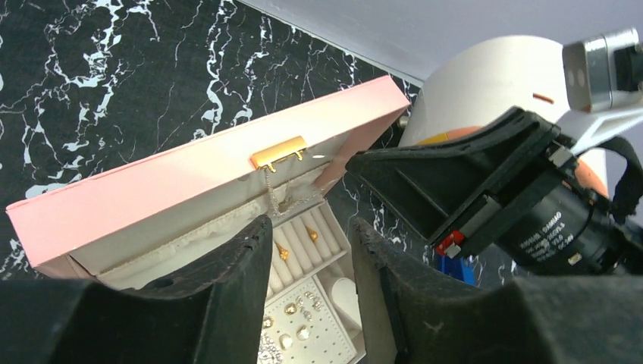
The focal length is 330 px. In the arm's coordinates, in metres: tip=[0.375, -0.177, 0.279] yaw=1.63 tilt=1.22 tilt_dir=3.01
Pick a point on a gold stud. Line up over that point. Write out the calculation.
Gold stud: at (311, 231)
Spot straight below the gripper: (206, 262)
Gap right in the image: about 0.099 m
Gap up in the image: about 0.032 m
Image right, in the arm's axes = (cos(yaw), sin(yaw)) = (cos(1.63), sin(1.63)) = (-0.059, 0.998)
Image up, in the arm's axes = (-sin(yaw), cos(yaw)) = (-0.998, -0.059)
Move = gap right * image right + gap up * image up = 0.099 * (-0.059, 0.998) + 0.032 * (-0.998, -0.059) = (-0.038, 0.097) m
Goal = tip + move = (0.375, -0.177) + (-0.038, 0.097) = (0.337, -0.080) m
Distance to move = sqrt((-0.038)^2 + 0.097^2) = 0.104 m
Lined up already (within 0.02 m)? 0.104 >= 0.02, so no
